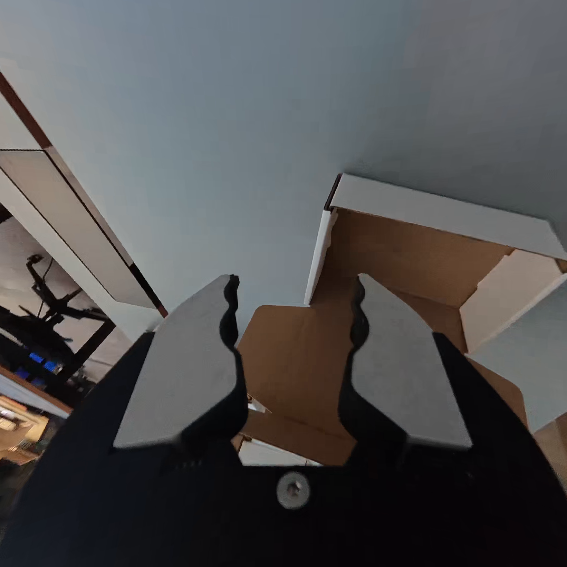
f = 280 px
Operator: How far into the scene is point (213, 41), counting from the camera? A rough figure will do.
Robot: Close to 0.19 m.
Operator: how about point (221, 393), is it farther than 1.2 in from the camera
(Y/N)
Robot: Y
